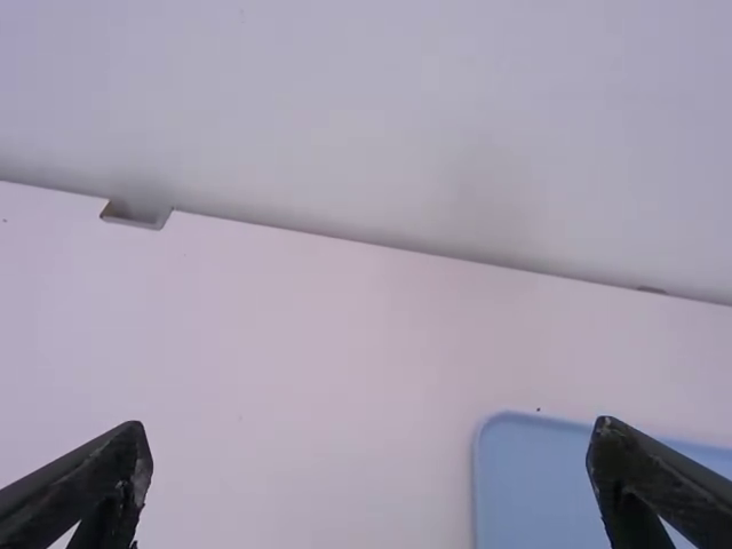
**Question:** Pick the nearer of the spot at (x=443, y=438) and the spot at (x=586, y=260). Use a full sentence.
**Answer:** Comparing the spot at (x=443, y=438) with the spot at (x=586, y=260), the nearer to the camera is the spot at (x=443, y=438).

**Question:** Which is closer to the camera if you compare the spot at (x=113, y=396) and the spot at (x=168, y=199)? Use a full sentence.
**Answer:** Of the spot at (x=113, y=396) and the spot at (x=168, y=199), the one in front from the camera's view is the spot at (x=113, y=396).

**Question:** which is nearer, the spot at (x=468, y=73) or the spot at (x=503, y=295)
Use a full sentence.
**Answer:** Looking at the spot at (x=468, y=73) and the spot at (x=503, y=295), the camera sits closer to the spot at (x=468, y=73).

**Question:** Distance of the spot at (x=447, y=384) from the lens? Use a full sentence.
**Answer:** The range from the camera to the spot at (x=447, y=384) is 39.0 centimetres.

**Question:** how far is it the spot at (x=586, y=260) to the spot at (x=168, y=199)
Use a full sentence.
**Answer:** From the spot at (x=586, y=260) to the spot at (x=168, y=199) it is 46.4 centimetres.

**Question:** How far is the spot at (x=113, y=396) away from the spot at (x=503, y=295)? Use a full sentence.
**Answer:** The estimated distance from the spot at (x=503, y=295) to the spot at (x=113, y=396) is 36.5 centimetres.

